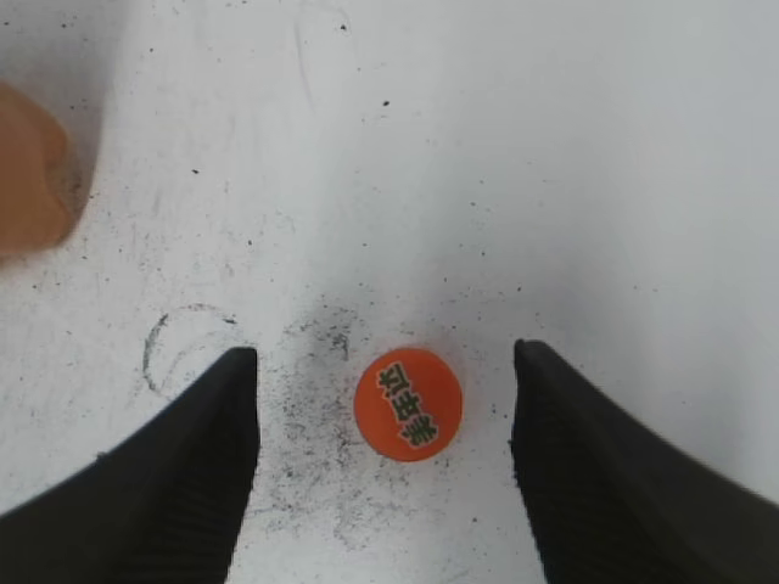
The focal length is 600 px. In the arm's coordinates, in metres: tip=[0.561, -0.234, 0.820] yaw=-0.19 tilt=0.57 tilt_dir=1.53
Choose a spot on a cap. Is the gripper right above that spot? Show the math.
Cap: pixel (408, 405)
Where the gripper would land: (397, 385)
Gap right in the image ≈ 0.003 m
Gap up in the image ≈ -0.005 m
Image right, in the arm's axes = (cos(yaw), sin(yaw)) = (cos(-0.19), sin(-0.19)) = (0.982, -0.189)
Image up, in the arm's axes = (-sin(yaw), cos(yaw)) = (0.189, 0.982)
Move = gap right × image right + gap up × image up = 0.003 × (0.982, -0.189) + (-0.005) × (0.189, 0.982) = (0.002, -0.005) m
New position = tip + move = (0.561, -0.234) + (0.002, -0.005) = (0.563, -0.239) m
Distance to move = √(0.002² + (-0.005)²) = 0.005 m
Lined up (within 0.02 m)? 0.005 < 0.02, so yes
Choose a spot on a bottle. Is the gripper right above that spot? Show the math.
Bottle: pixel (31, 183)
Where the gripper would land: (397, 385)
Gap right in the image ≈ -0.093 m
Gap up in the image ≈ 0.053 m
Image right, in the arm's axes = (cos(yaw), sin(yaw)) = (cos(-0.19), sin(-0.19)) = (0.982, -0.189)
Image up, in the arm's axes = (-sin(yaw), cos(yaw)) = (0.189, 0.982)
Move = gap right × image right + gap up × image up = -0.093 × (0.982, -0.189) + 0.053 × (0.189, 0.982) = (-0.081, 0.070) m
New position = tip + move = (0.561, -0.234) + (-0.081, 0.070) = (0.480, -0.164) m
Distance to move = √((-0.081)² + 0.070²) = 0.107 m
Lined up (within 0.02 m)? 0.107 ≥ 0.02, so no
